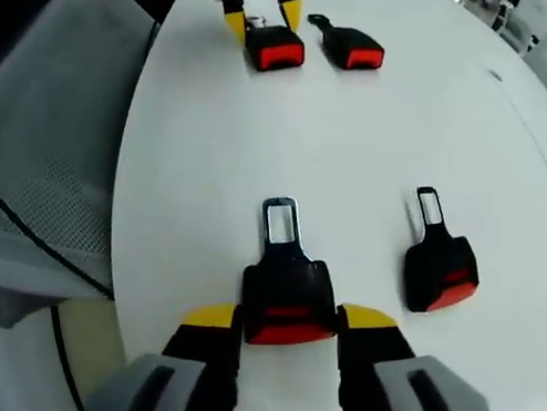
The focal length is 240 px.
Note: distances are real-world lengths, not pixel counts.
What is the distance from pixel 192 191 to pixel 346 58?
19.4 centimetres

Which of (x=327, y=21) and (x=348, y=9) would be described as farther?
(x=348, y=9)

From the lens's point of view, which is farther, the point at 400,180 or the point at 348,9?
the point at 348,9

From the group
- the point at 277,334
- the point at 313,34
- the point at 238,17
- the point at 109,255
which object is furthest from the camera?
the point at 313,34

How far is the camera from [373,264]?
14.2 centimetres

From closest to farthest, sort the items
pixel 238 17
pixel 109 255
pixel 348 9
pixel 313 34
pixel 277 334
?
pixel 277 334 → pixel 109 255 → pixel 238 17 → pixel 313 34 → pixel 348 9

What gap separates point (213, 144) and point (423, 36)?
16.20 inches

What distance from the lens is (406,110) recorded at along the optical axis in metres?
0.191

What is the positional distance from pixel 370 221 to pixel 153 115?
21.3cm

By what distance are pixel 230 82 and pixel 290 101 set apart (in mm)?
66

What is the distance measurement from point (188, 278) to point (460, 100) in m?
0.349

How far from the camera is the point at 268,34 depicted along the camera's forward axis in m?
0.195

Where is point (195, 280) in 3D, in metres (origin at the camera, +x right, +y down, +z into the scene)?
(-0.051, 0.049, 0.141)

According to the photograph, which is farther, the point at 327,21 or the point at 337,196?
the point at 327,21

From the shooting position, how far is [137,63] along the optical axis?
0.259 metres

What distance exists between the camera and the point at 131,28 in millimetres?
232

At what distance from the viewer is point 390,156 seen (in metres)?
0.171

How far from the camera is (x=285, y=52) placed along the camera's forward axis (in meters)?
0.191

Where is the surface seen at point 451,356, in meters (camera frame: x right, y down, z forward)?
(0.134, 0.115, 0.110)

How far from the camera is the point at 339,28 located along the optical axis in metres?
0.212

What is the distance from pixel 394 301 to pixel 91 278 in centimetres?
22.3

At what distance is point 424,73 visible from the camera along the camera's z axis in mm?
219

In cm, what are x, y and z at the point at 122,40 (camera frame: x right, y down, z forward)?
(-22.0, -23.7, 22.1)
